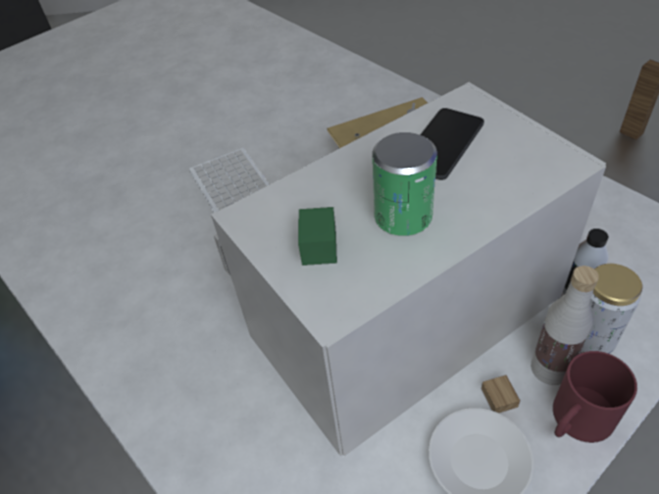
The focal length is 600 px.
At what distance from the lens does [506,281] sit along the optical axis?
2.721ft

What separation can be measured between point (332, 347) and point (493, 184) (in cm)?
32.1

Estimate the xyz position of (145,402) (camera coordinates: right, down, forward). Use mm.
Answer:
(-290, 245, 943)

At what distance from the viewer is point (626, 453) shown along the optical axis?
1.42m

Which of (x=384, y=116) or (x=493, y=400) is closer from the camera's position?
(x=493, y=400)

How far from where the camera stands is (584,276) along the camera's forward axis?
0.75m

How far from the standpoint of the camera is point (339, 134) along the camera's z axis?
1235 millimetres

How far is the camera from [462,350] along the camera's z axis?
0.89m

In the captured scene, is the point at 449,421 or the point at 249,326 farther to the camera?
the point at 249,326

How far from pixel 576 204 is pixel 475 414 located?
332mm

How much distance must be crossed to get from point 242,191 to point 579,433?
29.96 inches

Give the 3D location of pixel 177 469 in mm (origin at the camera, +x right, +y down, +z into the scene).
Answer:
(-219, 322, 866)

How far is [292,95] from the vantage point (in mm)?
1475

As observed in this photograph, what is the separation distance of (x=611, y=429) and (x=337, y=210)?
48.6cm

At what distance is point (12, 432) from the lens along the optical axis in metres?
1.59

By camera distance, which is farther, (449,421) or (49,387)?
(49,387)

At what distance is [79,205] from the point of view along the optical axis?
4.154 feet
